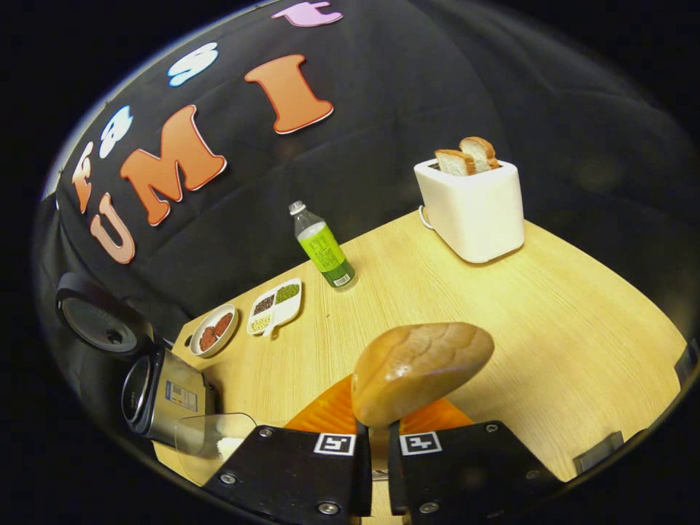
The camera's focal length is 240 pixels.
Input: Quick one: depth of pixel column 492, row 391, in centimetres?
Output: 16.9 cm
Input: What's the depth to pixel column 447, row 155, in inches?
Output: 11.9 in
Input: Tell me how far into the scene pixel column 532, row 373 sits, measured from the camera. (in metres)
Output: 0.158 m
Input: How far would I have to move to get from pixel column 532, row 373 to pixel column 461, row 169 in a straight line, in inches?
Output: 12.3 in
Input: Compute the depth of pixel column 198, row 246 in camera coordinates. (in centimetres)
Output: 64.0 cm
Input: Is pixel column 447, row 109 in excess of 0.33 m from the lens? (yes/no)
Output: Yes
